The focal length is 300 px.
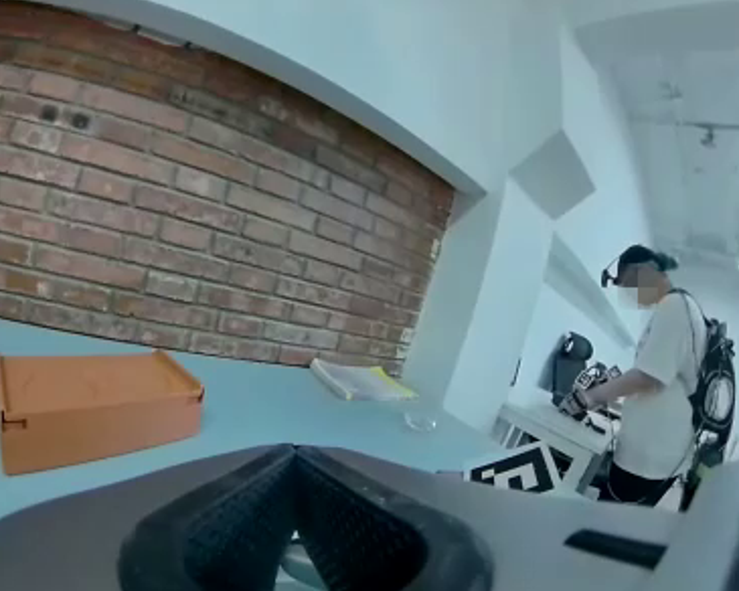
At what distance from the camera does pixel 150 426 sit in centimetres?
27.9

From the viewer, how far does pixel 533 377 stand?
184.4 centimetres

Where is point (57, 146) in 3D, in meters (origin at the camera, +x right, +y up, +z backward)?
(-0.576, 0.305, -0.360)

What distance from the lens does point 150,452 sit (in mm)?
277

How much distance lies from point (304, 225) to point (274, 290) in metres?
0.179

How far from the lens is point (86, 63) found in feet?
1.156

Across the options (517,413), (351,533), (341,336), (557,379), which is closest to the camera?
(351,533)

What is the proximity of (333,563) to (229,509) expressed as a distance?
4.5cm

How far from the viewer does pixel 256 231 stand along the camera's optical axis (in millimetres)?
663

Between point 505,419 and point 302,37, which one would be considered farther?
point 505,419

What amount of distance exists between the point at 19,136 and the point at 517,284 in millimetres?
1395

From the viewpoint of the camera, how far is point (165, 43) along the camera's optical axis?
442mm

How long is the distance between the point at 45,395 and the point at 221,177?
54.6 cm

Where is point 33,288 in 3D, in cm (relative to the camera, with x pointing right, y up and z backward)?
(-65.1, 1.9, -37.4)

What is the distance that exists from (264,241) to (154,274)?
261 millimetres

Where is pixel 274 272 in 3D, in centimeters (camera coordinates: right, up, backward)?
(-22.6, 5.8, -71.1)

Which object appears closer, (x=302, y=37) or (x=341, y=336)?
(x=302, y=37)

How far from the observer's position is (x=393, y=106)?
67.0cm

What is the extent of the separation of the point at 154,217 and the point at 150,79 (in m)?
0.300

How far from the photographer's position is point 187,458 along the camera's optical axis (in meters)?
0.302

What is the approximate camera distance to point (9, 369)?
180 mm

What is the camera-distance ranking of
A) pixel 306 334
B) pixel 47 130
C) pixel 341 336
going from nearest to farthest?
pixel 47 130, pixel 306 334, pixel 341 336
